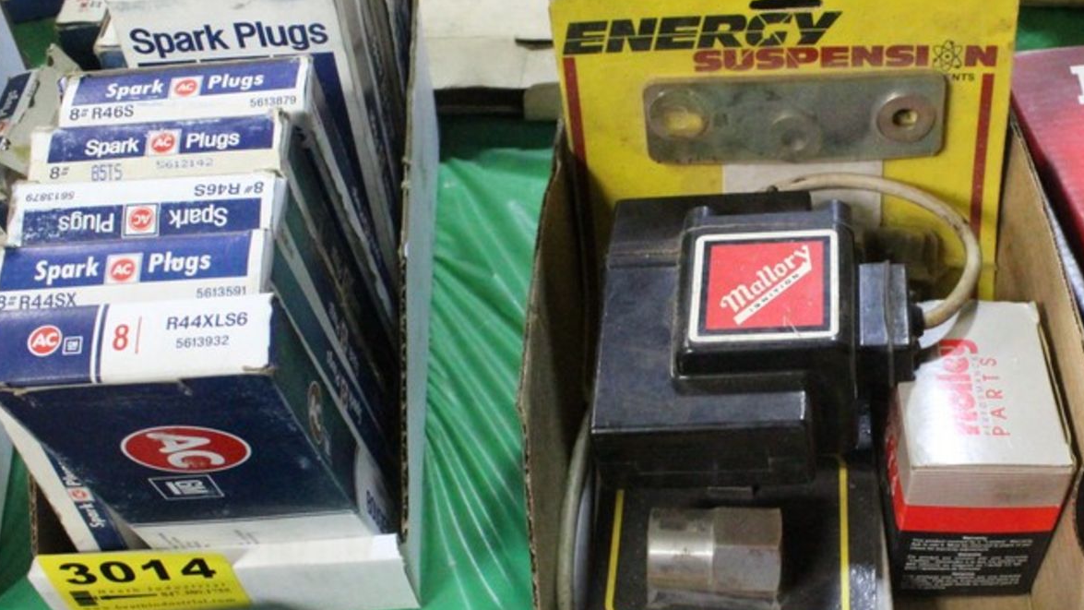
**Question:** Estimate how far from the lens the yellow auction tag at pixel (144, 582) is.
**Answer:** The camera is 54.3 cm from the yellow auction tag at pixel (144, 582).

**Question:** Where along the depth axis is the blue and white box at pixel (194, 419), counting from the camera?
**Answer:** It's 47.7 cm away.

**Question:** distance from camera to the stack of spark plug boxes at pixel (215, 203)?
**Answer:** I'd say 48.8 cm.

